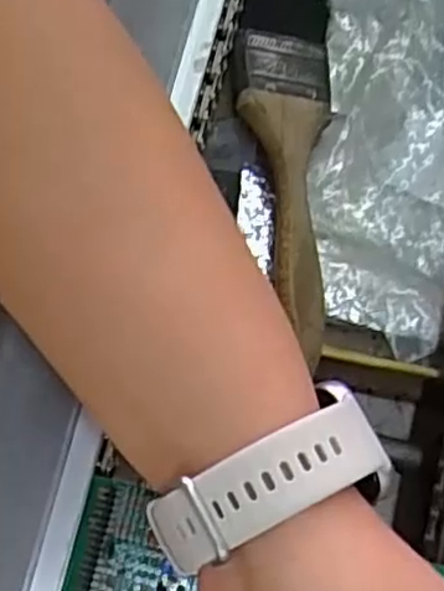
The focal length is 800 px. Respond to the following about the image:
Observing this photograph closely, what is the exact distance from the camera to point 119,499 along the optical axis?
0.887ft

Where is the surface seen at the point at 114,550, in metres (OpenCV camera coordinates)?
(-0.036, 0.086, 0.267)

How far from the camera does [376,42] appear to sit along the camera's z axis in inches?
16.17

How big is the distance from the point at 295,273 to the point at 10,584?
0.562 feet

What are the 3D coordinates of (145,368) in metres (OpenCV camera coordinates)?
(-0.021, 0.020, 0.222)

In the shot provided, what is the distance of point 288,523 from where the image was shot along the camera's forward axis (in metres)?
0.197

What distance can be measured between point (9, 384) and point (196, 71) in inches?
5.29

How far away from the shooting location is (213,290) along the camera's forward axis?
22.4 centimetres

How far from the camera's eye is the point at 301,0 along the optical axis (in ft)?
1.287

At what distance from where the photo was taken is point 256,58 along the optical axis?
374 millimetres

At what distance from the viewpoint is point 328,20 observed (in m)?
0.400

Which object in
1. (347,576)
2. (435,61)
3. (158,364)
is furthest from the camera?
(435,61)

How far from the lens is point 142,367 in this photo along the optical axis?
8.78 inches

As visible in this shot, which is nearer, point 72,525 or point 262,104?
point 72,525

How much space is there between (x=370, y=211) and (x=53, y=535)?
208 millimetres

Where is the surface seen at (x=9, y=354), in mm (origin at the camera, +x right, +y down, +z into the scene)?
(-72, 20, 269)

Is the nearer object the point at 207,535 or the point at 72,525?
the point at 207,535

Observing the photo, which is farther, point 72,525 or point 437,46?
point 437,46

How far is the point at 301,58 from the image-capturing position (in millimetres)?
382

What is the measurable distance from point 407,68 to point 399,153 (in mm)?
49

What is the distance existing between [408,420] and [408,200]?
0.106 meters

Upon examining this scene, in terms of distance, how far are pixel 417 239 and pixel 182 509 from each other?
21.2 cm

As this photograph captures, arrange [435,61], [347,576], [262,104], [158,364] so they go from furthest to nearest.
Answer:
1. [435,61]
2. [262,104]
3. [158,364]
4. [347,576]
